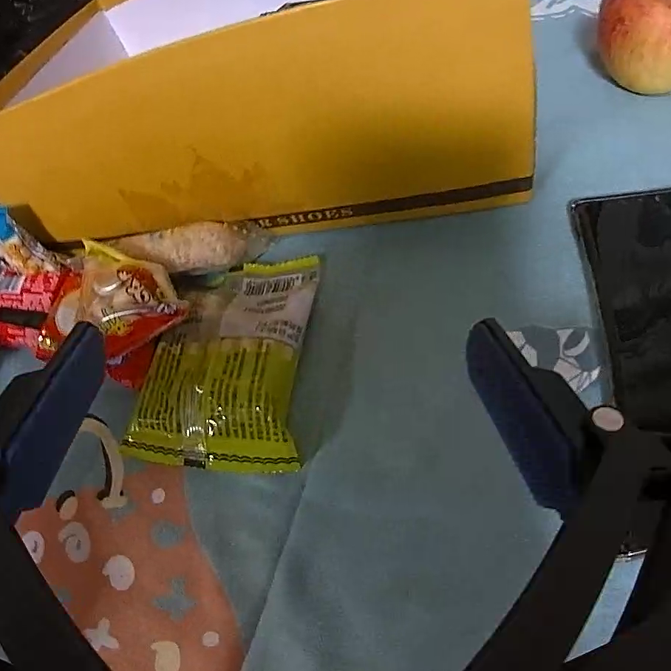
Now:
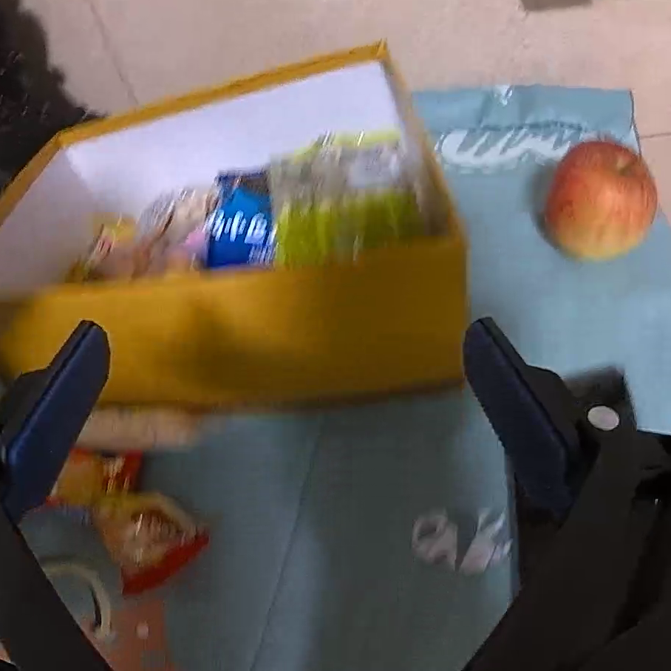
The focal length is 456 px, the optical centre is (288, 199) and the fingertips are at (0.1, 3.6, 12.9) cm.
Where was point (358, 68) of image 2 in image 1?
out of view
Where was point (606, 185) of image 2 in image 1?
[658, 2]
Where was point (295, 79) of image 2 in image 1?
out of view
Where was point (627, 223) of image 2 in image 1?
out of view
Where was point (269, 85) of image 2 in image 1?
out of view
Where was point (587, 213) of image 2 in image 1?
[642, 29]
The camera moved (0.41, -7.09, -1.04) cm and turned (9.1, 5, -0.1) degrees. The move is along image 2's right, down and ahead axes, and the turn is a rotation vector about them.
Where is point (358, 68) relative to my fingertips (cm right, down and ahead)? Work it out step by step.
Match in image 1: out of view, so can't triangulate
Depth: about 34.3 cm
Right of the camera: about 5.5 cm
Down from the camera: about -10.2 cm
From the fingertips = (right, down, depth) - fingertips = (5.5, -10.2, 34.3) - (0.1, 3.6, 12.9) = (5.4, -13.8, 21.4) cm
If I closed now, would that point be between the fingertips? no
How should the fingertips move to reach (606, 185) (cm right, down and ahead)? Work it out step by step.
Match in image 1: (658, 2)
Lens distortion: too large to triangulate
Depth: about 21.7 cm
Right of the camera: about 18.4 cm
Down from the camera: about -0.8 cm
From the fingertips = (right, down, depth) - fingertips = (18.4, -0.8, 21.7) - (0.1, 3.6, 12.9) = (18.3, -4.4, 8.8) cm
If I closed now, would that point be between the fingertips? no
